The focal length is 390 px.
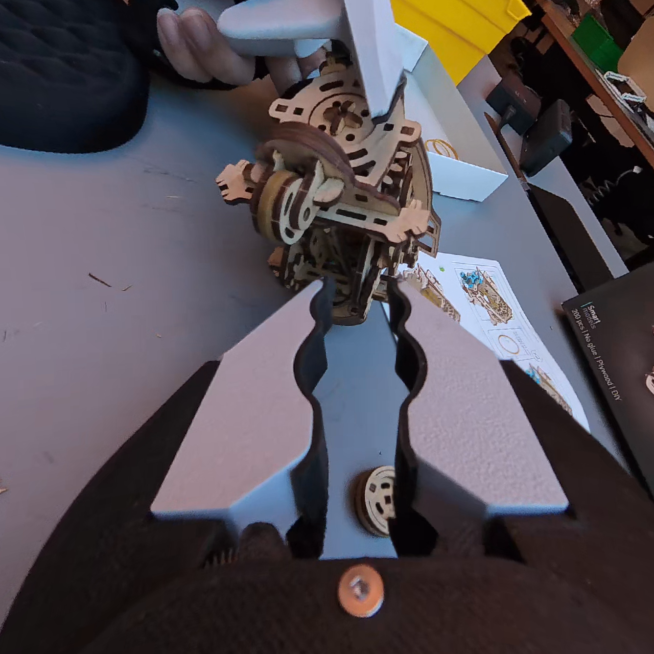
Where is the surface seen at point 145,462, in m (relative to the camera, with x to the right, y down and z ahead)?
(-0.032, 0.024, 0.076)

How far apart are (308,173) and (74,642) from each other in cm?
10.2

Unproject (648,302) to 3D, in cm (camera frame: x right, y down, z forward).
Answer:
(23.8, -1.8, 26.6)

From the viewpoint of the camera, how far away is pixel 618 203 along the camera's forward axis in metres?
1.46

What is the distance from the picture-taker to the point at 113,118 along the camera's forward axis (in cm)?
18.1

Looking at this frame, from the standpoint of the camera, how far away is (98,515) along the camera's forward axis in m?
0.07

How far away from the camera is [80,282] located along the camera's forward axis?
0.15 metres

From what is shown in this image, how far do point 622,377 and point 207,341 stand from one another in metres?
0.29

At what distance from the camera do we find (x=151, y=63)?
0.21 m

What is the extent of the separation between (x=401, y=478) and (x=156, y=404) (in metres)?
0.10

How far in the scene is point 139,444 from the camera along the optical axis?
0.260 ft

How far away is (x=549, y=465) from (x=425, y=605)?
0.112 feet

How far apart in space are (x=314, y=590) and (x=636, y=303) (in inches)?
12.82

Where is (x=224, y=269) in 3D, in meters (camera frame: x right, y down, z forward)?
(-0.046, -0.027, 0.186)

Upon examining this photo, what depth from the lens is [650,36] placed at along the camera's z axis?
1484 millimetres

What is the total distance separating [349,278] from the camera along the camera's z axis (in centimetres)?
16.0

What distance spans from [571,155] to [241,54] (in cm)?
208.4

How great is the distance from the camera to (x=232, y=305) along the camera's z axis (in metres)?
0.18
